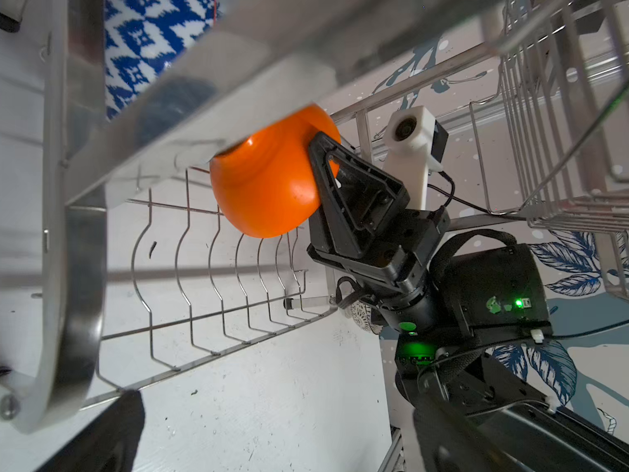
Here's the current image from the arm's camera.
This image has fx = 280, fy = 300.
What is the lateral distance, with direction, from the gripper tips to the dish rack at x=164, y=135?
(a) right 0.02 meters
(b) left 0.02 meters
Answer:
b
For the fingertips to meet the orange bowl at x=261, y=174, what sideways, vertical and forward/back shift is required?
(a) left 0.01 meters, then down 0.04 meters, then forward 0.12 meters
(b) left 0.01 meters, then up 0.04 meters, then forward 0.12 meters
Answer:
b
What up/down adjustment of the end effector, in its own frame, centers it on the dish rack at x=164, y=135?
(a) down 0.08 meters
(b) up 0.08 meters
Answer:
b
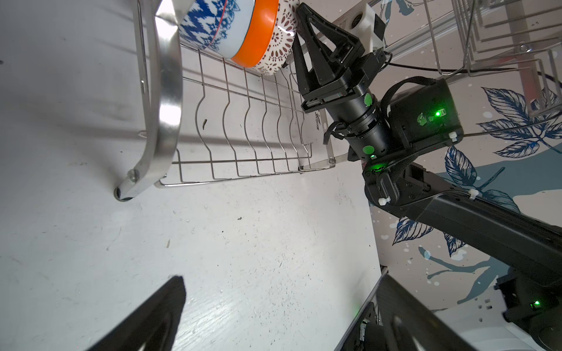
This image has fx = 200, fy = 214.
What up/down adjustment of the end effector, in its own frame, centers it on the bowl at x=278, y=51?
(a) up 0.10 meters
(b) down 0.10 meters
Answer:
a
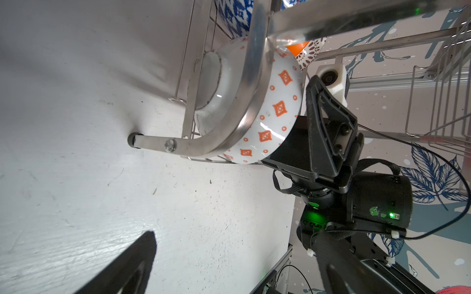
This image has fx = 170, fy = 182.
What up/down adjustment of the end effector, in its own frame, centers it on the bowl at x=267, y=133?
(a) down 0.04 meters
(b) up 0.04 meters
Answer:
b
